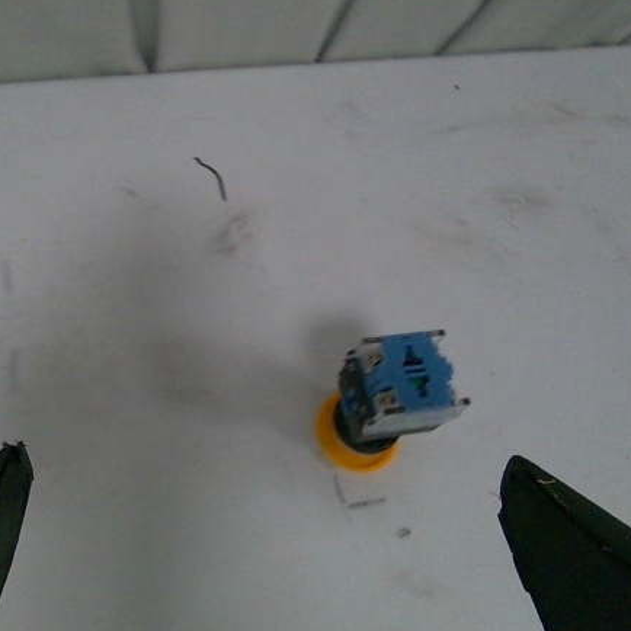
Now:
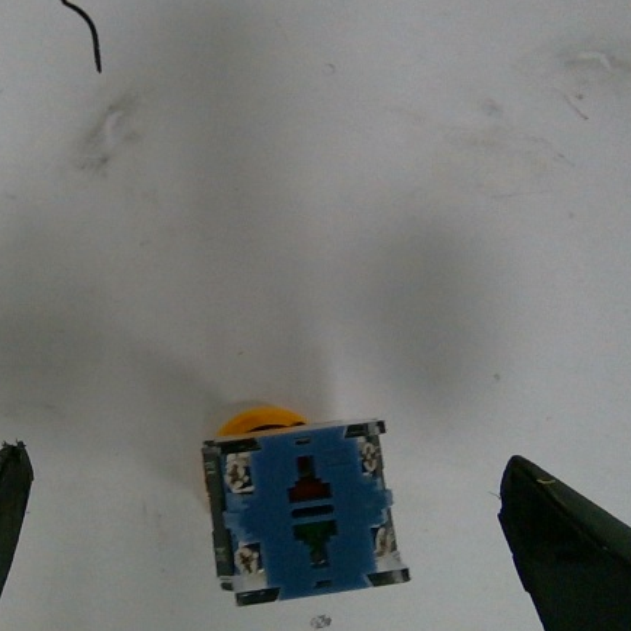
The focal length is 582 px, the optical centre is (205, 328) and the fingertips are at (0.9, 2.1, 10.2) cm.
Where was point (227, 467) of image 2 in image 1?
[366, 354]
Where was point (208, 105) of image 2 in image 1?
[293, 219]
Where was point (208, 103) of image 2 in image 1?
[293, 218]
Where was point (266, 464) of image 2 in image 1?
[389, 348]
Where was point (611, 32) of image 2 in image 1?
[523, 184]
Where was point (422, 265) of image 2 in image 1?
[435, 307]
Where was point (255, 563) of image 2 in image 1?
[389, 398]
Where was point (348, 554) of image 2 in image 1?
[436, 390]
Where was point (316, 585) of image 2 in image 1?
[423, 405]
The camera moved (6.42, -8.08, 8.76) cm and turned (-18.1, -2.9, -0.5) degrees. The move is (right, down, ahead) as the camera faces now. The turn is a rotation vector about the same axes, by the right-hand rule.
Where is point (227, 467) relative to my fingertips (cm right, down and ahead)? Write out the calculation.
Match in image 1: (366, 354)
Lens distortion: small
Without the rotation = (366, 354) rotated by (18.1, 2.9, 0.5) degrees = (406, 167)
Parallax in y = 167 − 467 = -300 px
Pixels from centre = 167 − 328 = -161 px
Depth = (focal length × move down − pixels from centre × move ahead) / parallax = (582 × (-8.08) − (-161) × 8.76) / (-300) = (-4702.56 − (-1410.36)) / (-300) = -3292.2 / (-300) = 11.0 cm
Right of the camera = (x − centre x) × depth / focal length = (227 − 205) × 11.0 / 582 = 0.4 cm
Down from the camera = (y − centre y) × depth / focal length = (467 − 328) × 11.0 / 582 = 2.6 cm
From the fingertips = (right, down, depth) − fingertips = (0.4, 2.6, 11.0) − (0.9, 2.1, 10.2) = (-0.5, 0.5, 0.8) cm
Between the fingers? yes
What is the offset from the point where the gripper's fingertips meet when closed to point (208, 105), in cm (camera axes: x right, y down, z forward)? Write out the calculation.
Match in image 1: (293, 219)
Lens distortion: small
Without the rotation = (293, 219) rotated by (18.1, 2.9, 0.5) degrees = (338, 8)
Parallax in x = 338 − 208 = 130 px
Pixels from centre = 338 − 205 = 133 px
Depth = (focal length × move right − pixels from centre × move ahead) / parallax = (582 × 6.42 − 133 × 8.76) / 130 = (3736.44 − 1165.08) / 130 = 2571.36 / 130 = 19.8 cm
Right of the camera = (x − centre x) × depth / focal length = (208 − 205) × 19.8 / 582 = 0.1 cm
Down from the camera = (y − centre y) × depth / focal length = (105 − 328) × 19.8 / 582 = -7.6 cm
From the fingertips = (right, down, depth) − fingertips = (0.1, -7.6, 19.8) − (0.9, 2.1, 10.2) = (-0.8, -9.7, 9.6) cm
Between the fingers? no
